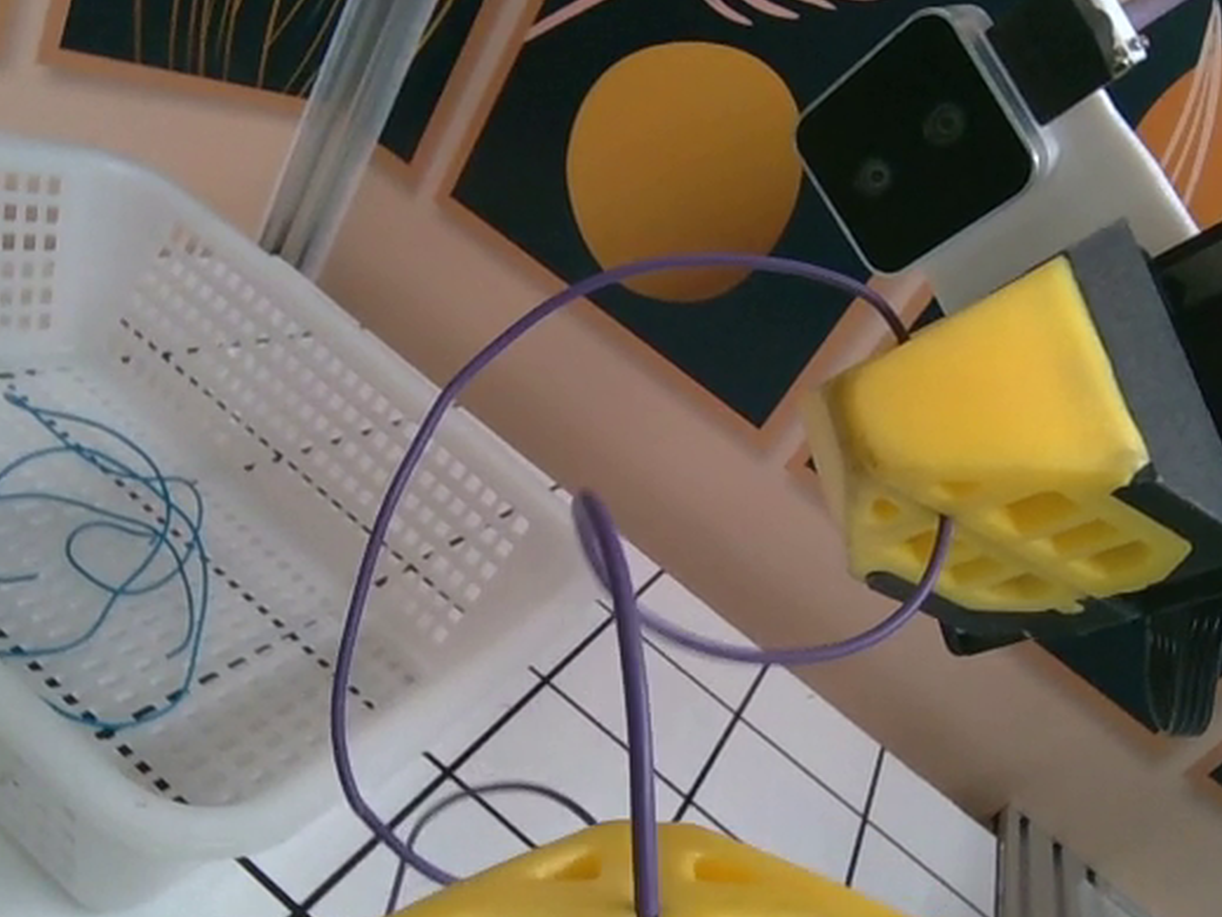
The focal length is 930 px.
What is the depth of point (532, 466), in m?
0.699
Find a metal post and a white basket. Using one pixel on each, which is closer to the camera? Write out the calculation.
Metal post: at (391, 5), depth ≈ 68.2 cm
White basket: at (57, 276), depth ≈ 46.9 cm
Compare the depths: 46.9 < 68.2
Closer to the camera: white basket
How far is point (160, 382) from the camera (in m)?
0.494
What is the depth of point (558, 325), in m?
0.731
